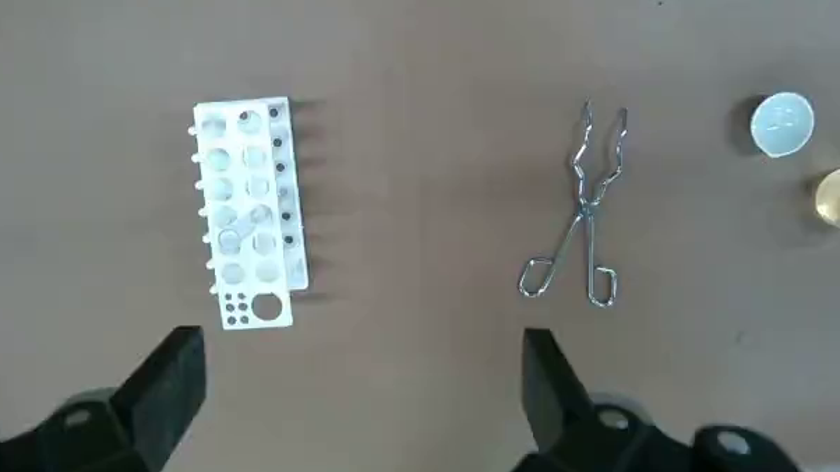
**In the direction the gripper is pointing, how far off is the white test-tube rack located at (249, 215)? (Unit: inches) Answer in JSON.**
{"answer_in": 14.0}

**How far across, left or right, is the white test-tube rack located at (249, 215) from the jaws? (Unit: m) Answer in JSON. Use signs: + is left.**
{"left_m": 0.138}

